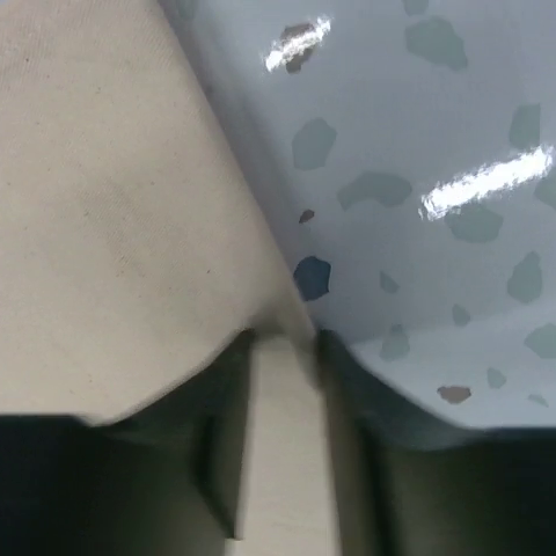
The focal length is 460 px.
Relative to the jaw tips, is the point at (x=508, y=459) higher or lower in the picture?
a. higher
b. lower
b
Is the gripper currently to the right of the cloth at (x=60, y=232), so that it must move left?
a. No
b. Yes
b
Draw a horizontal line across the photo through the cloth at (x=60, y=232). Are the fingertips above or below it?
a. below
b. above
a
